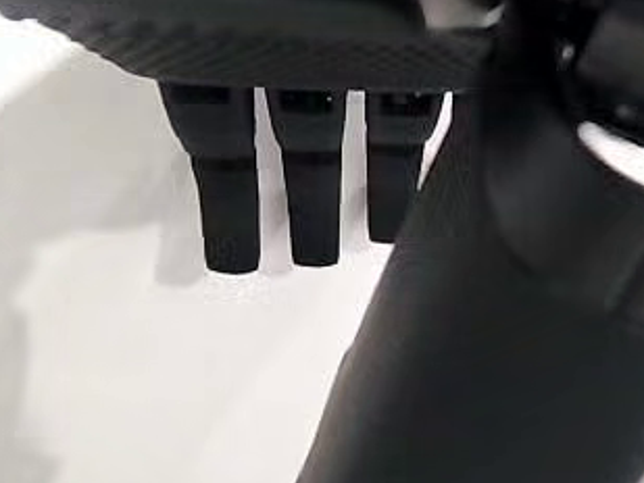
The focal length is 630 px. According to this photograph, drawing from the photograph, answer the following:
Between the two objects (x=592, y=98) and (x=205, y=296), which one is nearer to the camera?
(x=592, y=98)

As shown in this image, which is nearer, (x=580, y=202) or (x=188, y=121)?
(x=580, y=202)

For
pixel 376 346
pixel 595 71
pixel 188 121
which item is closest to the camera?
pixel 595 71

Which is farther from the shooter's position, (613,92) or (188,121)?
(188,121)

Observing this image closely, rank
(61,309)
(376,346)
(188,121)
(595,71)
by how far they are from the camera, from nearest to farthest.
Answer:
(595,71) → (376,346) → (188,121) → (61,309)

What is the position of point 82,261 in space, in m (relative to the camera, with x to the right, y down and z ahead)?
(-0.081, 0.007, 0.222)

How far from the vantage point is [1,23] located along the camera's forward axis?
185 millimetres

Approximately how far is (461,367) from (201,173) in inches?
4.96

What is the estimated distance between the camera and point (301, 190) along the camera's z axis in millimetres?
182

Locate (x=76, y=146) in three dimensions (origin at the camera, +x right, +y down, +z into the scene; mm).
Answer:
(-73, -28, 199)

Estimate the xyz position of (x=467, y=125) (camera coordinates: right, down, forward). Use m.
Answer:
(0.014, -0.011, 0.061)

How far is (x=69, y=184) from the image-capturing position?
0.683 ft

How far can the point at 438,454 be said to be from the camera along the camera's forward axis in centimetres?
6.9

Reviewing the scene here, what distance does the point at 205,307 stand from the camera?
239 mm

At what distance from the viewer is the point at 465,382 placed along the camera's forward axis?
64mm

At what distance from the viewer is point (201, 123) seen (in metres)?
0.156

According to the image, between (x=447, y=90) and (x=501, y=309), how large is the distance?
0.123 ft

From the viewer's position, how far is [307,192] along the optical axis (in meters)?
0.181

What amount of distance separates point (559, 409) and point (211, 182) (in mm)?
128

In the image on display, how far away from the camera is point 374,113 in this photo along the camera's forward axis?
15.9cm

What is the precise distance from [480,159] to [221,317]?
19.5 centimetres
